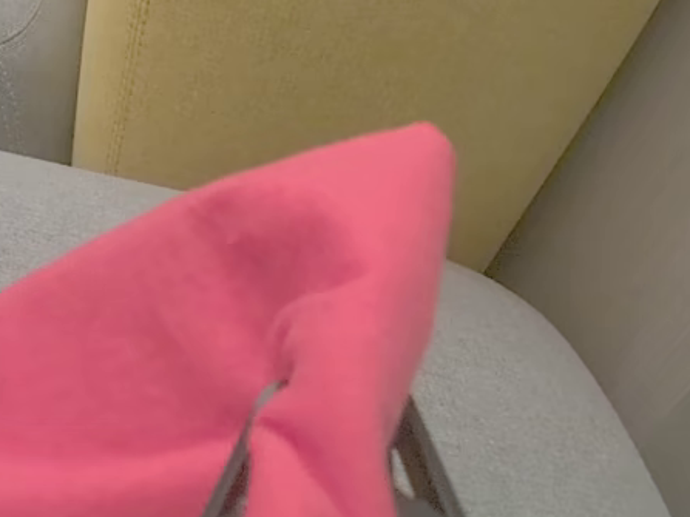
Looking at pixel 64,107 and pixel 283,114, what sits nearer the lens is pixel 283,114.
Pixel 283,114 and pixel 314,57 sit about 0.039 m from each other.
The vector from pixel 656,315 to pixel 456,91 has a length of 0.175 m.
Pixel 627,227 sits 0.480 m from the camera.
In the real scene, pixel 64,107 and pixel 627,227 are separated by 0.382 m, point to point.
Pixel 118,93 is at a depth of 0.458 m.
